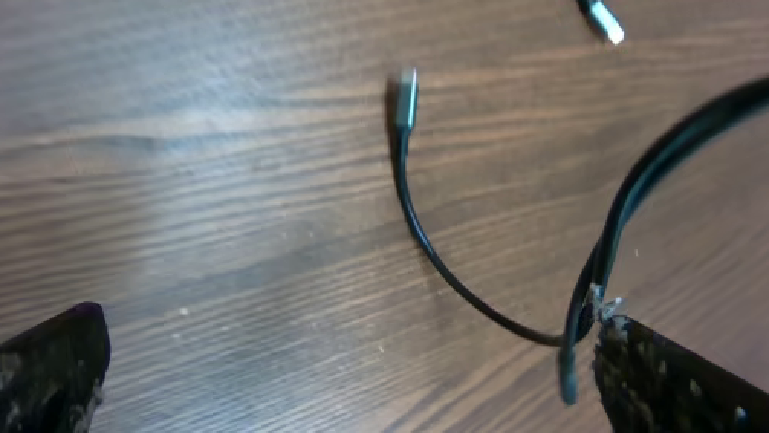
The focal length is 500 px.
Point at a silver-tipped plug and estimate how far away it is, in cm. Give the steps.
Position in the image: (405, 118)
Opposite edges: (405, 129), (408, 69)
Size in the image = √((408 − 405)² + (129 − 69)²) = 60 px
Actual size ≈ 3.2 cm
Depth = focal length × actual size ÷ size in the image = 500 × 3.2 ÷ 60 = 26.7 cm
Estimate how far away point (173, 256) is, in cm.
21.0
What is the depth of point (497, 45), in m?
0.288
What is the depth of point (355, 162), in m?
0.247
